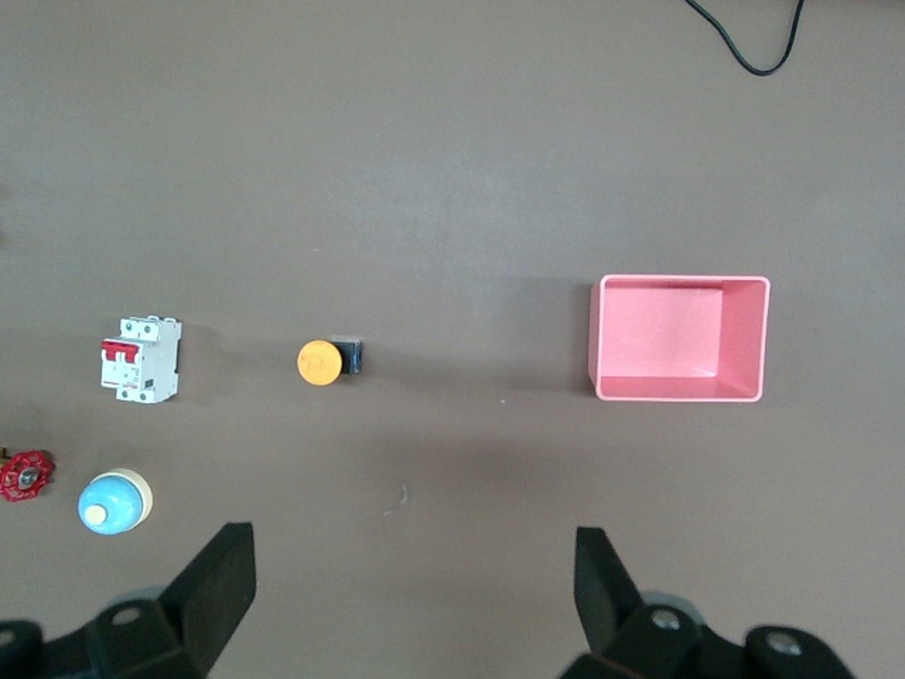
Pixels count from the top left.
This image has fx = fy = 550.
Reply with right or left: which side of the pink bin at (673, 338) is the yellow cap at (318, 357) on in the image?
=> left
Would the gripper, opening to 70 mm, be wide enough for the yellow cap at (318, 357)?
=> yes
